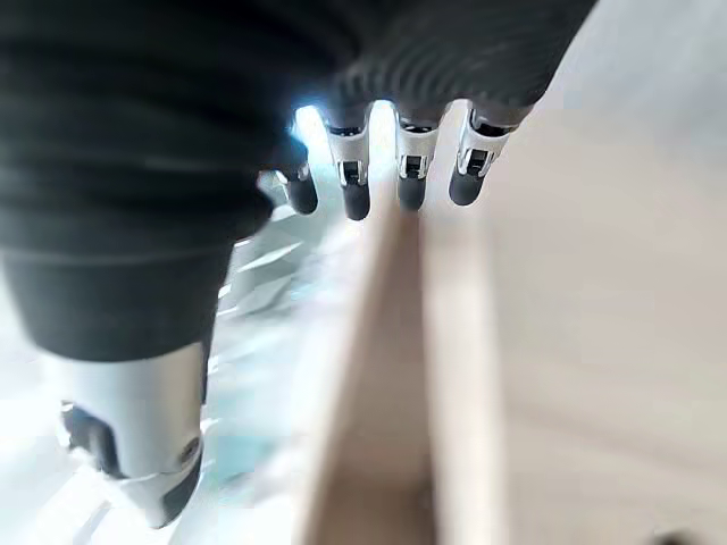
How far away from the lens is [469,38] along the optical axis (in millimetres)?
61

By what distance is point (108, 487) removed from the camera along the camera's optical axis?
6.6cm

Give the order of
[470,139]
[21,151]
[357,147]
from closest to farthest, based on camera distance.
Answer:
[21,151], [470,139], [357,147]

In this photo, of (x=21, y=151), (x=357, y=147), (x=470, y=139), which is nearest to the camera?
(x=21, y=151)

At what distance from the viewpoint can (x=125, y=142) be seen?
1.65 inches

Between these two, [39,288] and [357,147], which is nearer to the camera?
[39,288]

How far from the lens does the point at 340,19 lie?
0.051 m

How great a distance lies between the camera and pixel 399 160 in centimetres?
16.2

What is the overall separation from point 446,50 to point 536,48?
0.059ft

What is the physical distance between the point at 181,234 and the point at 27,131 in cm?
1.9

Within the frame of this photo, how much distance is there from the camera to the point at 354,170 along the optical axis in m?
0.167

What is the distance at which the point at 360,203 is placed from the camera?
0.633 ft

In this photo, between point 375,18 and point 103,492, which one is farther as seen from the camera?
point 103,492

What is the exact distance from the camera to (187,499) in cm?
8.8

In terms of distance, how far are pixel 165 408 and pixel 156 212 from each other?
0.037 meters

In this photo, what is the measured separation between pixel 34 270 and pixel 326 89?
0.052 m

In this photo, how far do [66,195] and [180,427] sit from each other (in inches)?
1.78

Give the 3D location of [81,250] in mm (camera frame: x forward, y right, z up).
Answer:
(47, -35, 5)

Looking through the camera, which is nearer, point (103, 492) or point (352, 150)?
point (103, 492)

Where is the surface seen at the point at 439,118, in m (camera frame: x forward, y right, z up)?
(0.124, 0.032, 0.059)

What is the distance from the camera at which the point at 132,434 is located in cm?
6.4

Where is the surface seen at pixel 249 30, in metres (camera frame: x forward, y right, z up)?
(0.042, -0.011, 0.031)

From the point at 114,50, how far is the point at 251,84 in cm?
1.7
